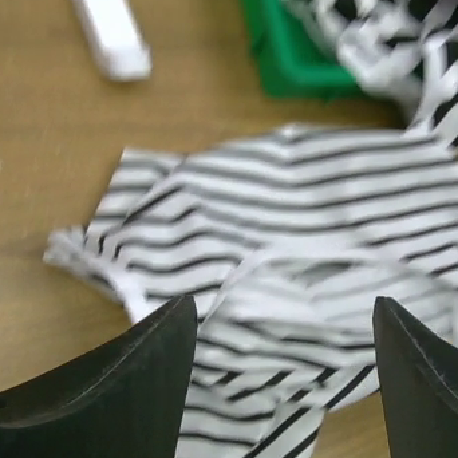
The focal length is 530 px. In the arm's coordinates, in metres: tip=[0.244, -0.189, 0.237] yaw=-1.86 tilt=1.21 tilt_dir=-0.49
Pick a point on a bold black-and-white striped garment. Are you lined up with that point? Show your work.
Bold black-and-white striped garment: at (411, 43)
Where the gripper would land, going straight down: (132, 357)
Gap right in the image ≈ 0.178 m
Gap up in the image ≈ 0.245 m
Image right, in the arm's axes = (cos(yaw), sin(yaw)) = (cos(-1.86), sin(-1.86)) = (-0.285, -0.958)
Image up, in the arm's axes = (-sin(yaw), cos(yaw)) = (0.958, -0.285)
Move = gap right * image right + gap up * image up = 0.178 * (-0.285, -0.958) + 0.245 * (0.958, -0.285) = (0.184, -0.240) m
Goal = tip + move = (0.244, -0.189) + (0.184, -0.240) = (0.428, -0.429) m
Distance to move = sqrt(0.184^2 + (-0.240)^2) = 0.302 m
Lined up (within 0.02 m)? 0.302 >= 0.02, so no
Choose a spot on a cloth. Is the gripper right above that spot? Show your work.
Cloth: at (295, 224)
Where the gripper would land, going straight down: (132, 357)
Gap right in the image ≈ 0.104 m
Gap up in the image ≈ 0.099 m
Image right, in the arm's axes = (cos(yaw), sin(yaw)) = (cos(-1.86), sin(-1.86)) = (-0.285, -0.958)
Image up, in the arm's axes = (-sin(yaw), cos(yaw)) = (0.958, -0.285)
Move = gap right * image right + gap up * image up = 0.104 * (-0.285, -0.958) + 0.099 * (0.958, -0.285) = (0.065, -0.128) m
Goal = tip + move = (0.244, -0.189) + (0.065, -0.128) = (0.309, -0.317) m
Distance to move = sqrt(0.065^2 + (-0.128)^2) = 0.144 m
Lined up (within 0.02 m)? 0.144 >= 0.02, so no
